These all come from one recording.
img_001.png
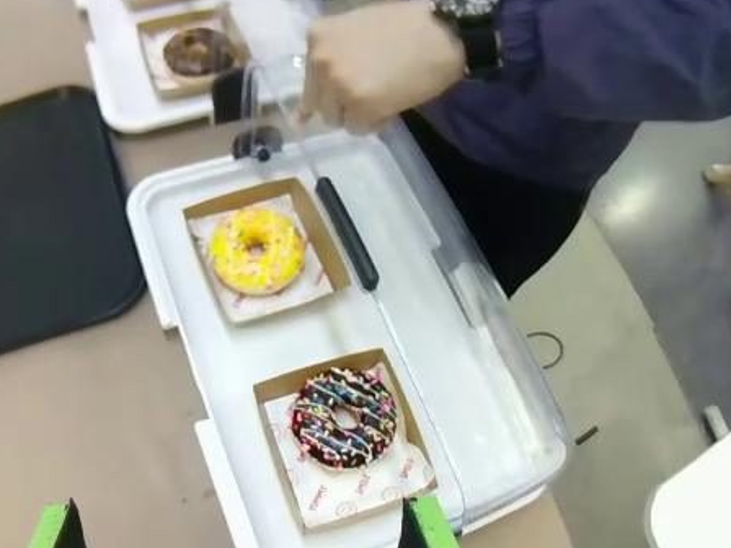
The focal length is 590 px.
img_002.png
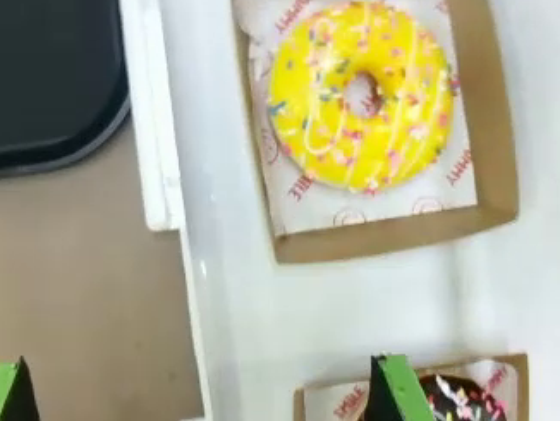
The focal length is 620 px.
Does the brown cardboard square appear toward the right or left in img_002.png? right
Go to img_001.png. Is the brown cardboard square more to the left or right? left
